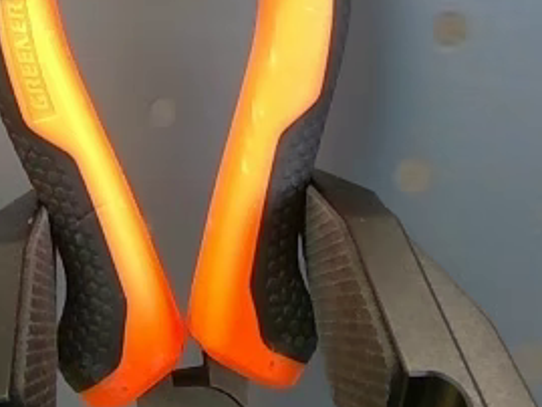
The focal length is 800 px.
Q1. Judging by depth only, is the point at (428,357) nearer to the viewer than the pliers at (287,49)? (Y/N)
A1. Y

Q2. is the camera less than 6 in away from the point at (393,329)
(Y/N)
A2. Y

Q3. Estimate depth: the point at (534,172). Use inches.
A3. 5.3 in

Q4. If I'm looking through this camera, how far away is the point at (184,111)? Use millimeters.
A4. 155 mm

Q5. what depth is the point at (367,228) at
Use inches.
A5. 3.9 in

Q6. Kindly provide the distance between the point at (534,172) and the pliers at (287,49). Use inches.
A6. 2.1 in

